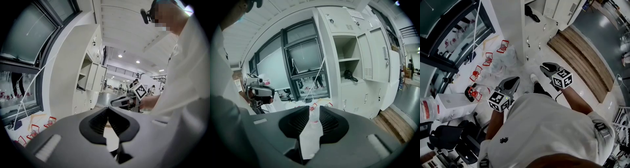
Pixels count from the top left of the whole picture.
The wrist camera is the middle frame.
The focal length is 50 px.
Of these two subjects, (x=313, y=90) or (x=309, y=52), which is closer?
(x=309, y=52)

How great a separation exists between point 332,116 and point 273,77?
6.128 feet

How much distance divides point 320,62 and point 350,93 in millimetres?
1059

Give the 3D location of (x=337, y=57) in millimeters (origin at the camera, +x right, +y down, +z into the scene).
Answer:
(173, -205, 351)

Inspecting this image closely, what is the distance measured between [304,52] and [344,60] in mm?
1094

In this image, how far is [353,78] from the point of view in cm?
35.1

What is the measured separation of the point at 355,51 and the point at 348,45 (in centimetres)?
16.9

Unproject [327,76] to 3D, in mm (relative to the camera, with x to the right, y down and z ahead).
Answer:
(264, -142, 1080)

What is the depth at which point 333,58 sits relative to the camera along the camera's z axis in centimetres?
38.6

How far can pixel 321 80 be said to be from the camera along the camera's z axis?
1.311 metres

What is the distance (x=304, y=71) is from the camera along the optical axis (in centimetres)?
138.2

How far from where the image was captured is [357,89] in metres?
0.393

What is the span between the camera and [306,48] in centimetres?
109.1

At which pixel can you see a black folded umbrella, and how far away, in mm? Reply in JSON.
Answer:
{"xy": [350, 76], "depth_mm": 424}

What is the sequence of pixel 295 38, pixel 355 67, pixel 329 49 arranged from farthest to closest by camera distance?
pixel 295 38, pixel 355 67, pixel 329 49

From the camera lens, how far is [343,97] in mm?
430

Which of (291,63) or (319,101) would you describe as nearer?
(319,101)

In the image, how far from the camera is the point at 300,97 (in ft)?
4.579
